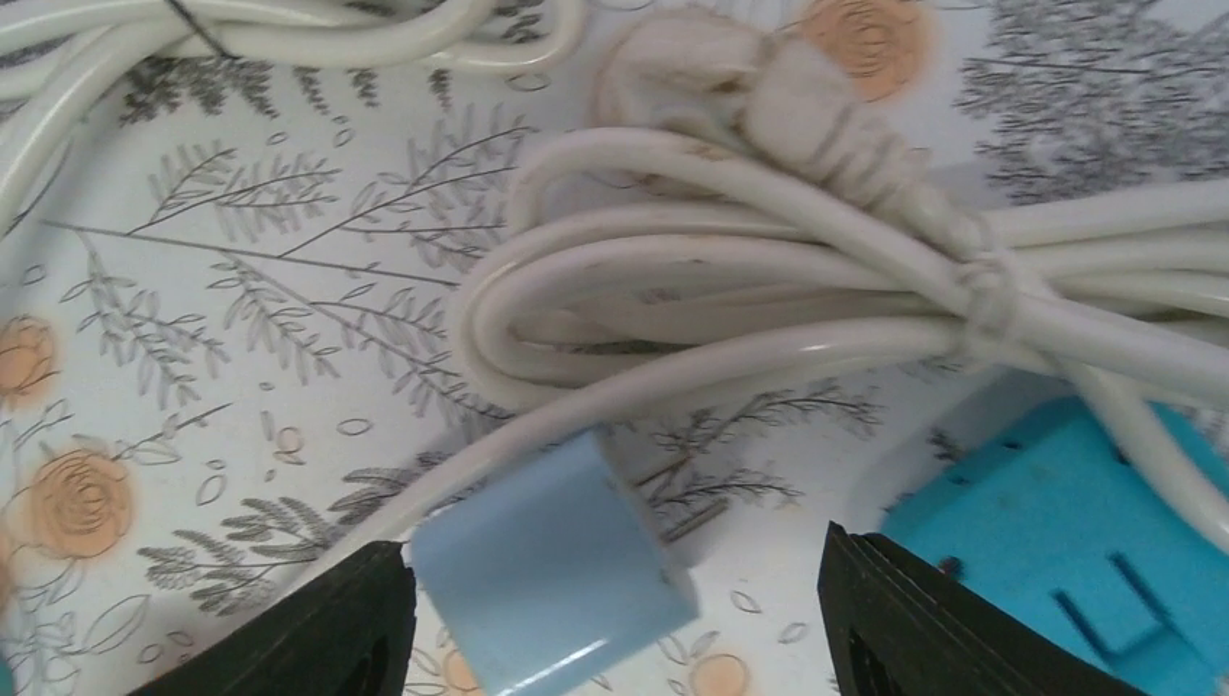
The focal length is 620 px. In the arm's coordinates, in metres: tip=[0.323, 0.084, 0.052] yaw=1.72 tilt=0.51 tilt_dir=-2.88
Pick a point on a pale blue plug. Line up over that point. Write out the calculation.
Pale blue plug: at (542, 582)
Where the gripper would land: (629, 574)
Offset right in the image ≈ -0.013 m
Offset up in the image ≈ -0.001 m
Image right, in the arm's axes = (cos(yaw), sin(yaw)) = (cos(1.72), sin(1.72)) = (-0.149, 0.989)
Image up, in the arm's axes = (-sin(yaw), cos(yaw)) = (-0.989, -0.149)
Move = offset right × image right + offset up × image up = -0.013 × (-0.149, 0.989) + (-0.001) × (-0.989, -0.149) = (0.003, -0.013) m
New position = tip + move = (0.323, 0.084) + (0.003, -0.013) = (0.326, 0.071) m
Length of the move = √(0.003² + (-0.013)²) = 0.013 m
Lined up already (within 0.02 m)? 0.013 < 0.02, so yes
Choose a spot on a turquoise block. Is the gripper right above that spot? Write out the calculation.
Turquoise block: at (1073, 550)
Where the gripper would land: (629, 574)
Offset right in the image ≈ 0.082 m
Offset up in the image ≈ -0.002 m
Image right, in the arm's axes = (cos(yaw), sin(yaw)) = (cos(1.72), sin(1.72)) = (-0.149, 0.989)
Image up, in the arm's axes = (-sin(yaw), cos(yaw)) = (-0.989, -0.149)
Move = offset right × image right + offset up × image up = 0.082 × (-0.149, 0.989) + (-0.002) × (-0.989, -0.149) = (-0.010, 0.081) m
New position = tip + move = (0.323, 0.084) + (-0.010, 0.081) = (0.313, 0.165) m
Length of the move = √((-0.010)² + 0.081²) = 0.082 m
Lined up (within 0.02 m)? 0.082 ≥ 0.02, so no
